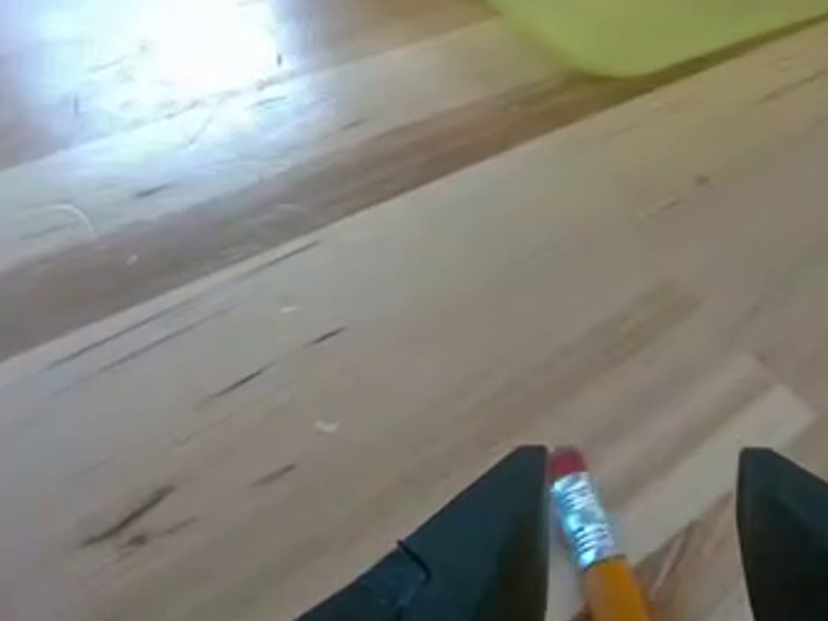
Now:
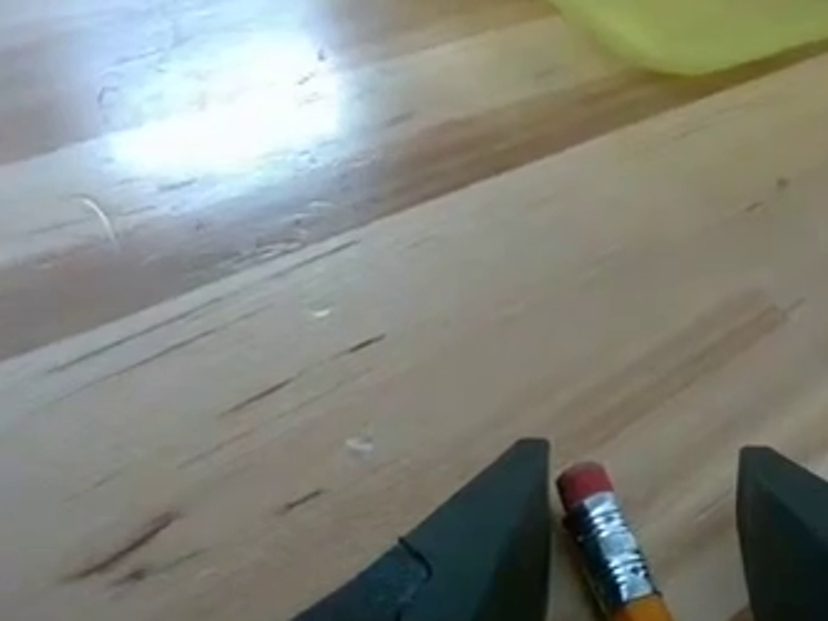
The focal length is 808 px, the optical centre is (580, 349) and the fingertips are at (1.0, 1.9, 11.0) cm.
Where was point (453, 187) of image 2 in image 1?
[406, 188]
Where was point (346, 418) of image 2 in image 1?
[313, 403]
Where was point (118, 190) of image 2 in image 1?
[98, 195]
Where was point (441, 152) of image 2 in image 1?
[394, 155]
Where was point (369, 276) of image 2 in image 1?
[330, 274]
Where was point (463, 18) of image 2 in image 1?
[414, 21]
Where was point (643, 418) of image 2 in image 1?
[571, 397]
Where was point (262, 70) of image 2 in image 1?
[225, 77]
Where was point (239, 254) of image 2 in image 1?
[214, 255]
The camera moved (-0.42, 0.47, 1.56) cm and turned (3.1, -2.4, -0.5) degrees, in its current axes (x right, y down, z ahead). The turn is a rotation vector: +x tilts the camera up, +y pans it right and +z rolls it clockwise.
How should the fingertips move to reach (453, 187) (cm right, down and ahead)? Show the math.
Same point in image 1: (406, 188)
Lens distortion: small
With the camera's turn undone = (406, 188) rotated by (-3.1, 2.4, 0.5) degrees = (444, 233)
Parallax in y = 233 - 187 = 46 px
Pixels from centre = 233 - 349 = -116 px
Depth = (focal length * move down - pixels from centre * move ahead) / parallax = (808 * 0.47 - (-116) * 1.56) / 46 = (379.76 - (-180.96)) / 46 = 560.72 / 46 = 12.2 cm
Right of the camera = (x - centre x) * depth / focal length = (453 - 580) * 12.2 / 808 = -1.9 cm
Down from the camera = (y - centre y) * depth / focal length = (187 - 349) * 12.2 / 808 = -2.4 cm
Offset = (right, down, depth) - fingertips = (-1.9, -2.4, 12.2) - (1.0, 1.9, 11.0) = (-2.9, -4.3, 1.2) cm
If I closed now, would that point be between the fingertips? no
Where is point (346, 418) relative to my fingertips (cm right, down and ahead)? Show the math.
Same point in image 1: (313, 403)
Lens distortion: small
With the camera's turn undone = (313, 403) rotated by (-3.1, 2.4, 0.5) degrees = (348, 444)
Parallax in y = 444 - 418 = 26 px
Pixels from centre = 444 - 349 = 95 px
Depth = (focal length * move down - pixels from centre * move ahead) / parallax = (808 * 0.47 - 95 * 1.56) / 26 = (379.76 - 148.2) / 26 = 231.56 / 26 = 8.9 cm
Right of the camera = (x - centre x) * depth / focal length = (346 - 580) * 8.9 / 808 = -2.6 cm
Down from the camera = (y - centre y) * depth / focal length = (418 - 349) * 8.9 / 808 = 0.8 cm
Offset = (right, down, depth) - fingertips = (-2.6, 0.8, 8.9) - (1.0, 1.9, 11.0) = (-3.6, -1.1, -2.1) cm
If I closed now, would that point be between the fingertips? maybe
